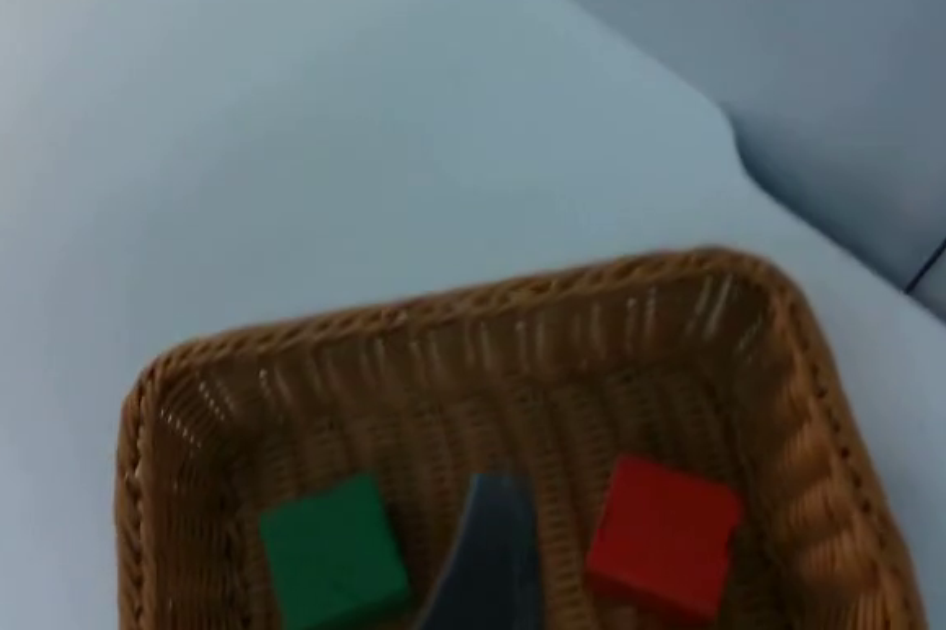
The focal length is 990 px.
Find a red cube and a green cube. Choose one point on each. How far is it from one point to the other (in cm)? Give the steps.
Red cube: at (663, 536), depth ≈ 38.0 cm
Green cube: at (333, 552), depth ≈ 38.6 cm
Offset across the image ≈ 12.6 cm
Depth offset = 38.6 - 38.0 = 0.6 cm
Distance = √(offset across the image² + depth offset²) = √(12.6² + 0.6²) = 12.6 cm
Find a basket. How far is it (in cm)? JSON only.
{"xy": [452, 307], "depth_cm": 43.0}
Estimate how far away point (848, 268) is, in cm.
49.0
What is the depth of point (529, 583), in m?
0.089
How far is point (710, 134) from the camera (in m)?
0.533
